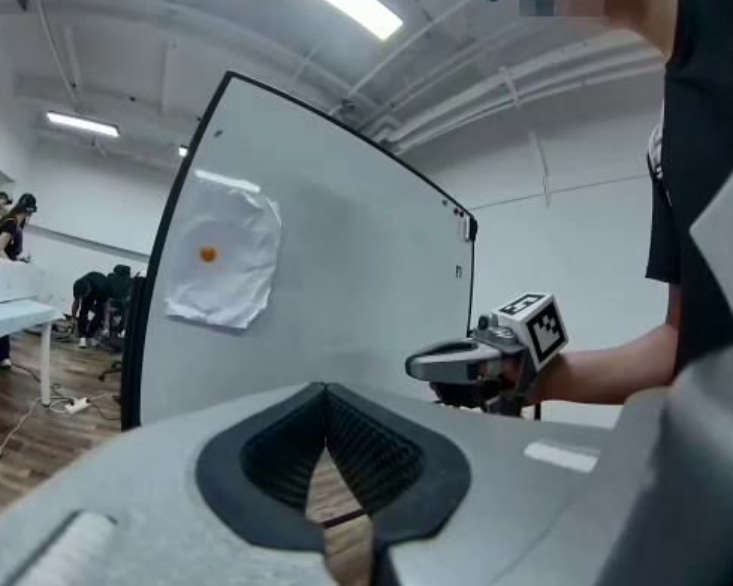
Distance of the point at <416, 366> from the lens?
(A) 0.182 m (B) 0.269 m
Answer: (B)
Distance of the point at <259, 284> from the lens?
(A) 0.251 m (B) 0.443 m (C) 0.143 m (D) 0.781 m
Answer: (B)
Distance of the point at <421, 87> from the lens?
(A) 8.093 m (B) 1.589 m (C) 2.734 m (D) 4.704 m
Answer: (B)
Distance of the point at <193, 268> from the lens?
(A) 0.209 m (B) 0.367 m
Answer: (B)
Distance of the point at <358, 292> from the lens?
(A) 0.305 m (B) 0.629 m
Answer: (B)
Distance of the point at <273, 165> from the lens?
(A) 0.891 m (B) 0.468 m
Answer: (B)
